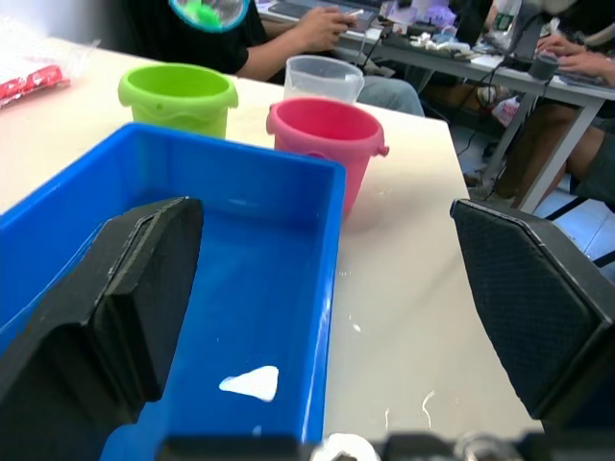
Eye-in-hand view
How far from the camera would you say point column 133, row 145 is in m?
0.318 m
How far from the camera would you say point column 429, row 36 is in m?
1.204 m
How far from the camera would you say point column 354, row 230 is in m?
0.384 m
How far from the camera would you say point column 362, row 327 is in m?
0.283 m
How far from the camera would you say point column 126, row 236 is in m?
0.067 m
How far from the camera would you say point column 523, row 354 is in m?
0.071 m
